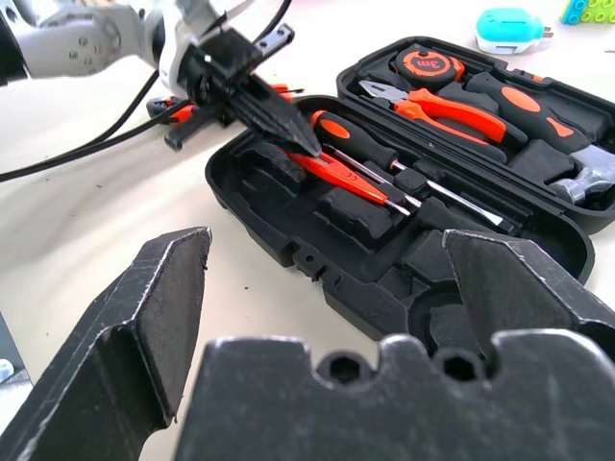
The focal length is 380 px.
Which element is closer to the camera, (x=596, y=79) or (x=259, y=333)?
(x=259, y=333)

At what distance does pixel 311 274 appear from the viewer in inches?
8.75

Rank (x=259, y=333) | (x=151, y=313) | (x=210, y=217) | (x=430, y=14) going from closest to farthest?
1. (x=151, y=313)
2. (x=259, y=333)
3. (x=210, y=217)
4. (x=430, y=14)

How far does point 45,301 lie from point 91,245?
0.048 meters

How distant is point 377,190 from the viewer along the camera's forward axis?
0.262 m

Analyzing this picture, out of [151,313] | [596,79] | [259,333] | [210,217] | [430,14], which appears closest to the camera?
[151,313]

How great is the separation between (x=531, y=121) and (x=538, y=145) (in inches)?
1.06

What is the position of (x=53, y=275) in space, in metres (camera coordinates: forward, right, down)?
(0.260, -0.178, 0.030)

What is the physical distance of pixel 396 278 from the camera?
0.763 ft

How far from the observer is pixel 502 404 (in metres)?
0.043

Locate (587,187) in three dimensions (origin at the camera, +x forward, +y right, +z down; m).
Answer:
(0.259, 0.194, -0.031)

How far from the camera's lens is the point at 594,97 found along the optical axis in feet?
1.028

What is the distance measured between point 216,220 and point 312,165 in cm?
8.3

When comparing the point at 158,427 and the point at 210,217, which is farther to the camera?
the point at 210,217

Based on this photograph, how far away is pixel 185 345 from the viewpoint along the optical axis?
7.8 centimetres

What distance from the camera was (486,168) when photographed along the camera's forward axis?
10.49 inches

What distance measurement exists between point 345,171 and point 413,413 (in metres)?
0.241

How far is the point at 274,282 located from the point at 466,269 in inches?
6.69

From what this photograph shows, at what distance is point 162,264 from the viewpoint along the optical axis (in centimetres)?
6.9

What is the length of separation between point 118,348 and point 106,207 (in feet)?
0.897

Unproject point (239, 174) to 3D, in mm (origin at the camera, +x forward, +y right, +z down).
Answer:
(297, -53, -46)

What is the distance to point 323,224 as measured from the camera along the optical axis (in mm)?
267

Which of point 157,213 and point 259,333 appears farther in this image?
point 157,213
